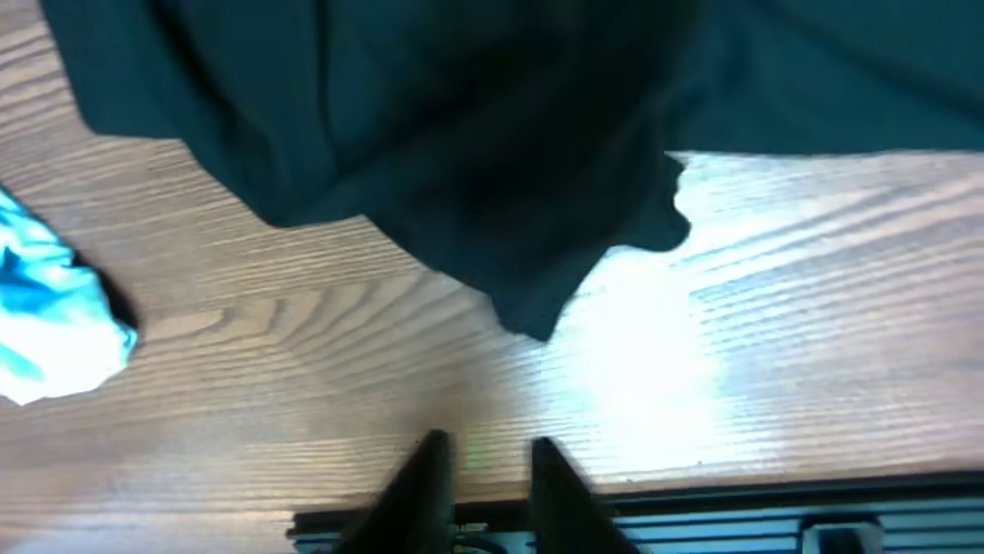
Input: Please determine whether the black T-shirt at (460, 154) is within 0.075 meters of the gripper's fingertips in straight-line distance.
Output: no
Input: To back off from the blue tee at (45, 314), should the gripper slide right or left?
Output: right
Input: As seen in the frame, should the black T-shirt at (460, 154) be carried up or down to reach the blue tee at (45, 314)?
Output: down
